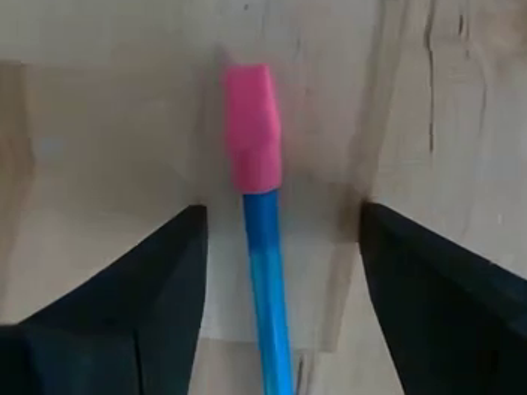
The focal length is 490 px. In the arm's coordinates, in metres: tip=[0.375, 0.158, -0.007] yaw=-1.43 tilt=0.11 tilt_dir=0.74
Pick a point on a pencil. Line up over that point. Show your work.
Pencil: pixel (261, 231)
Spot straight below the gripper: (292, 225)
Error right in the image ≈ -0.007 m
Error up in the image ≈ 0.002 m
Image right, in the arm's axes = (cos(yaw), sin(yaw)) = (cos(-1.43), sin(-1.43)) = (0.140, -0.990)
Image up, in the arm's axes = (-sin(yaw), cos(yaw)) = (0.990, 0.140)
Move = error right · image right + error up · image up = -0.007 · (0.140, -0.990) + 0.002 · (0.990, 0.140) = (0.001, 0.007) m
New position = tip + move = (0.375, 0.158) + (0.001, 0.007) = (0.376, 0.165) m
Length of the move = √(0.001² + 0.007²) = 0.007 m
Lined up already (within 0.02 m)? 0.007 < 0.02, so yes
